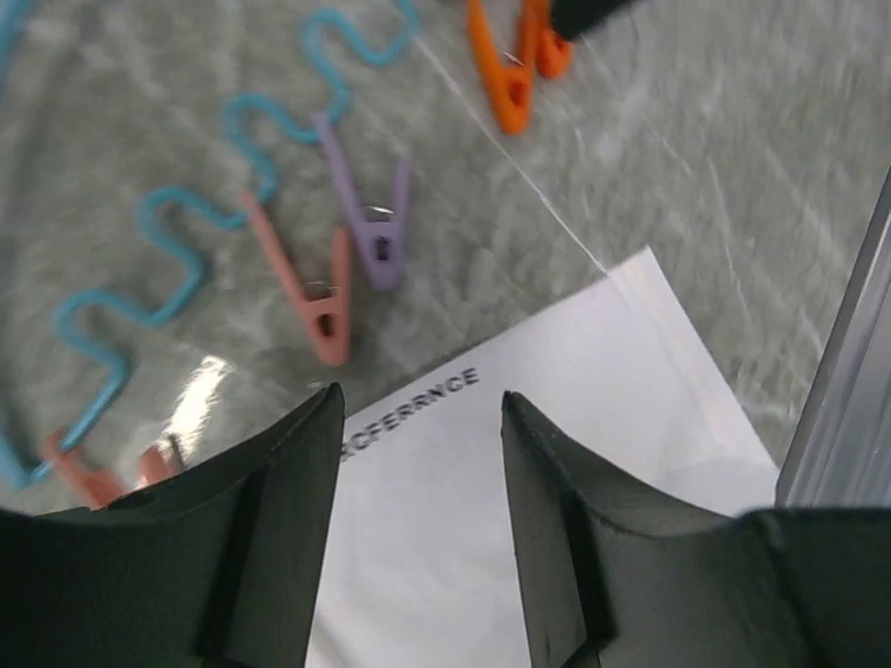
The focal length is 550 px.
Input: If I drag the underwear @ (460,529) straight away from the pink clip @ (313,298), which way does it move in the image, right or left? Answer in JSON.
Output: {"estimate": "right"}
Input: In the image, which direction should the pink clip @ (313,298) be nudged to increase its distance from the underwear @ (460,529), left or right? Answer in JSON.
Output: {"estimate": "left"}
